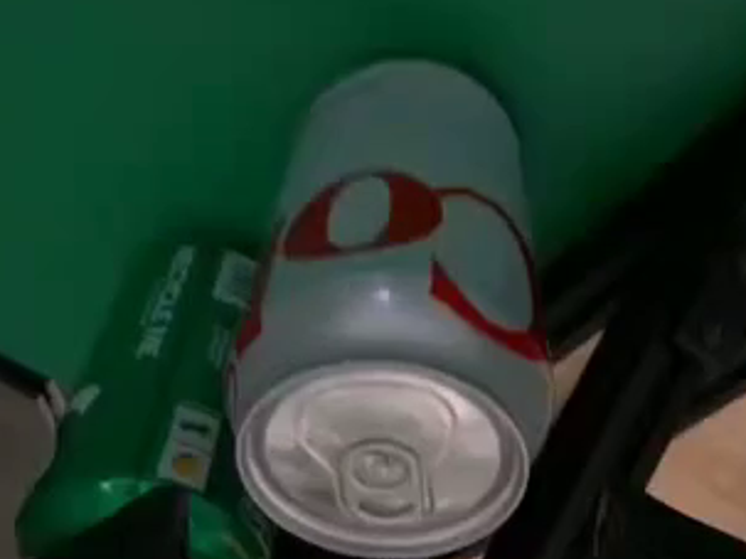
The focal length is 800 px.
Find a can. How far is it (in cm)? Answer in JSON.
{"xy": [390, 373], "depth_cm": 14.3}
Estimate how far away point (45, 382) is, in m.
0.327
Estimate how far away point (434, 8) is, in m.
0.213
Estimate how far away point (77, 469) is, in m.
0.198
